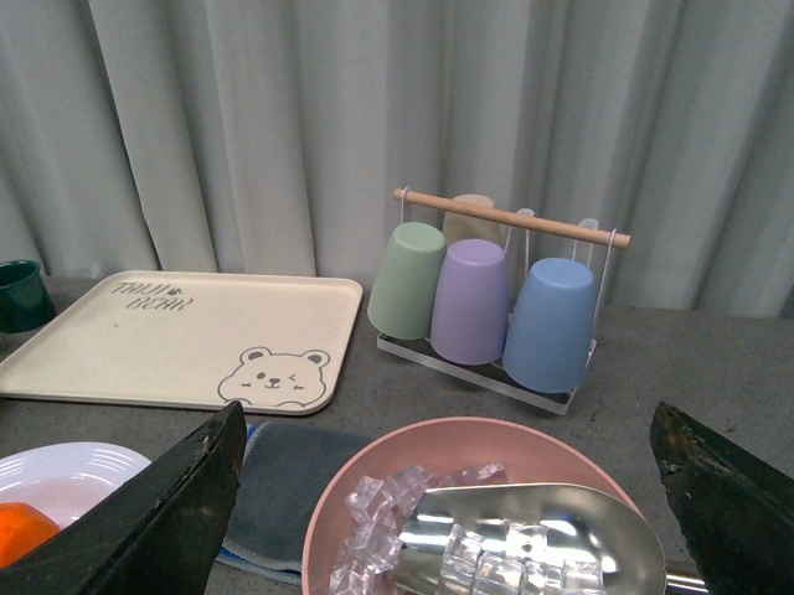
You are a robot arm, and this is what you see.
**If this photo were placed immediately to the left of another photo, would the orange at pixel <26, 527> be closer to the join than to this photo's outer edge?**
no

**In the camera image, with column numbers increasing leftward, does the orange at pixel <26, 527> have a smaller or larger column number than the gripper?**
larger

